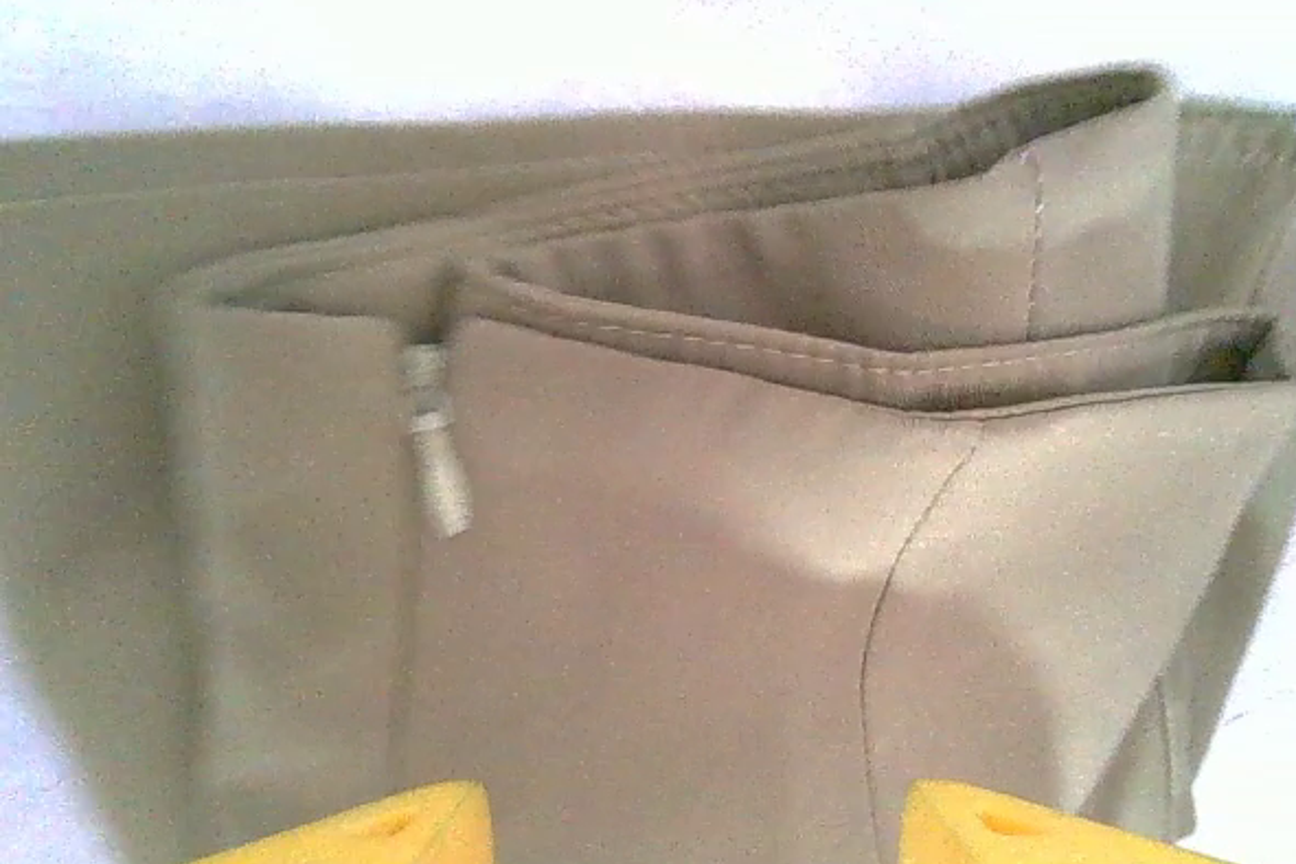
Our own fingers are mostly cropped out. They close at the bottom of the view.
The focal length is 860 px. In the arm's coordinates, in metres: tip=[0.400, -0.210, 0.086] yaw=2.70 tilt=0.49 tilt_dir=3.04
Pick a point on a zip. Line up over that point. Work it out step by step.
Zip: pixel (446, 492)
Where the gripper would land: (547, 638)
Gap right in the image ≈ -0.013 m
Gap up in the image ≈ 0.026 m
Image right, in the arm's axes = (cos(yaw), sin(yaw)) = (cos(2.70), sin(2.70)) = (-0.904, 0.427)
Image up, in the arm's axes = (-sin(yaw), cos(yaw)) = (-0.427, -0.904)
Move = gap right × image right + gap up × image up = -0.013 × (-0.904, 0.427) + 0.026 × (-0.427, -0.904) = (0.001, -0.029) m
Goal = tip + move = (0.400, -0.210) + (0.001, -0.029) = (0.401, -0.239) m
Length of the move = √(0.001² + (-0.029)²) = 0.029 m
Lined up to begin with (within 0.02 m)? 0.029 ≥ 0.02, so no
